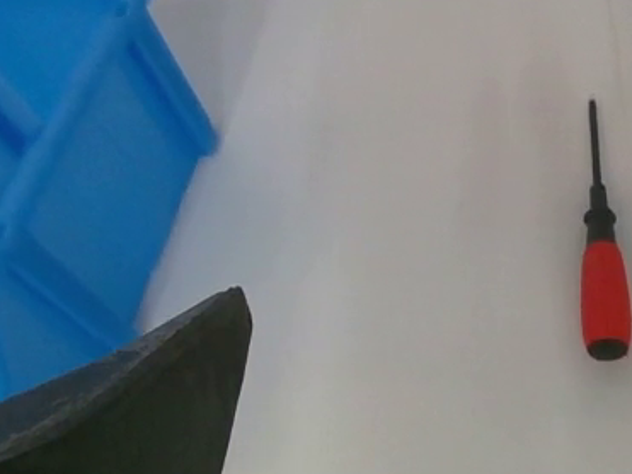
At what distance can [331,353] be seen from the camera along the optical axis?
0.37 meters

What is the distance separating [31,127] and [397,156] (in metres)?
0.25

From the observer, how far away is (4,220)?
32.6 cm

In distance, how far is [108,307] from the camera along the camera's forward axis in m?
0.39

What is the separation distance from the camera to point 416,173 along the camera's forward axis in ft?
1.37

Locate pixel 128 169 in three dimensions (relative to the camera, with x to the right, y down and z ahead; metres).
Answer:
(-0.094, -0.035, 0.406)

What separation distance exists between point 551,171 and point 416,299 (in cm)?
10.5

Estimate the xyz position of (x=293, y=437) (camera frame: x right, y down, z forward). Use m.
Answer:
(-0.009, 0.093, 0.350)

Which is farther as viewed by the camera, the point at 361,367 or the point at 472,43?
the point at 472,43

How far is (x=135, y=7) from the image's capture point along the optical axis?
393 millimetres

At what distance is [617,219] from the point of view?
36.0cm

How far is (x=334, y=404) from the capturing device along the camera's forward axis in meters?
0.35

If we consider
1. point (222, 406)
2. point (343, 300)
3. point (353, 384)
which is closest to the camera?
point (222, 406)

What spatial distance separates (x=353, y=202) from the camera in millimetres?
419

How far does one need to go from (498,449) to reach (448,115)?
205mm

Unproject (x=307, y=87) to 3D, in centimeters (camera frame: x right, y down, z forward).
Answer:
(-0.3, -9.6, 48.4)

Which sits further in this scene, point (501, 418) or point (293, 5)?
point (293, 5)

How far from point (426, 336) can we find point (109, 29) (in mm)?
216

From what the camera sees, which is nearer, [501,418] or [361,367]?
[501,418]

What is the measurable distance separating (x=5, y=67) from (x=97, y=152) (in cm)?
15.6

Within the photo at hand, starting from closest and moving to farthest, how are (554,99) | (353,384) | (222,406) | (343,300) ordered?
(222,406), (353,384), (343,300), (554,99)

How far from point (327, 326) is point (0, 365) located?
0.14 m

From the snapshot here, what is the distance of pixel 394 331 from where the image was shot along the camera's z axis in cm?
36.5
